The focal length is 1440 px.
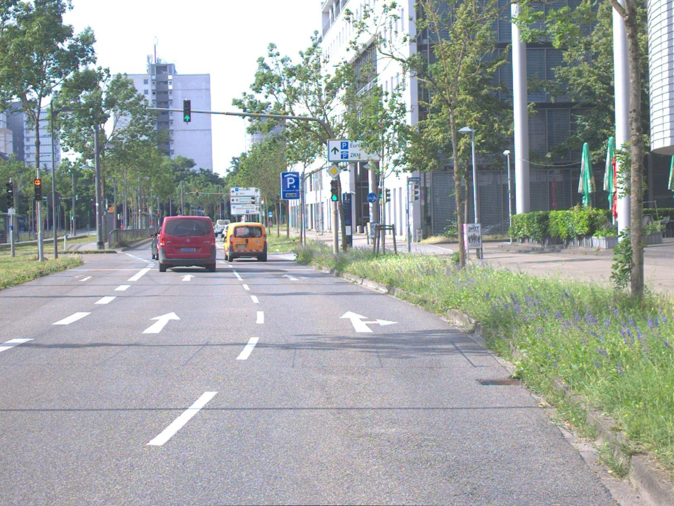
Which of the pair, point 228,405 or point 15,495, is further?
point 228,405

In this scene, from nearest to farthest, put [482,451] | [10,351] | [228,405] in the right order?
[482,451]
[228,405]
[10,351]

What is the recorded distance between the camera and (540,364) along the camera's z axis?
13765 mm

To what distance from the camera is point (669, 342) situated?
12079 millimetres

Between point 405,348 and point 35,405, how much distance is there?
5.96m

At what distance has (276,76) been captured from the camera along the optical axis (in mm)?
56417

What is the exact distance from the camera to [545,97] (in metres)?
74.9

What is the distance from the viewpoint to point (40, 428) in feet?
33.8

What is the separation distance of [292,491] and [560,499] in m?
1.46

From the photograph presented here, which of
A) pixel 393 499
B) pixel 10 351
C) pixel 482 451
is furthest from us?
pixel 10 351

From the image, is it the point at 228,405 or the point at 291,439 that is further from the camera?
the point at 228,405

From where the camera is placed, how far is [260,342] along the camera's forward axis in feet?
56.9

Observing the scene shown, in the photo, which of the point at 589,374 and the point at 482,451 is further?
the point at 589,374

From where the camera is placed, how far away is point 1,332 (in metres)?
18.8

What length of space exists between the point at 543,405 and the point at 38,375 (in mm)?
4918

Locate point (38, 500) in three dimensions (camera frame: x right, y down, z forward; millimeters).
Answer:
(-1576, 1294, 7595)

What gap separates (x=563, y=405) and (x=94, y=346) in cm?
700

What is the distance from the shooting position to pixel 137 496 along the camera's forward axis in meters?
7.68

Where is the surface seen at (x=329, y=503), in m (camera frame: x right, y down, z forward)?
(-0.04, 1.31, 7.59)

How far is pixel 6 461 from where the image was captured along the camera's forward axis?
878 centimetres

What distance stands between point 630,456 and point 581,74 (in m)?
70.8

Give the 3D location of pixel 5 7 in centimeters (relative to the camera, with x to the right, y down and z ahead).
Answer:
(-997, -734, 4326)

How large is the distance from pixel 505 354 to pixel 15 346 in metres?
5.69
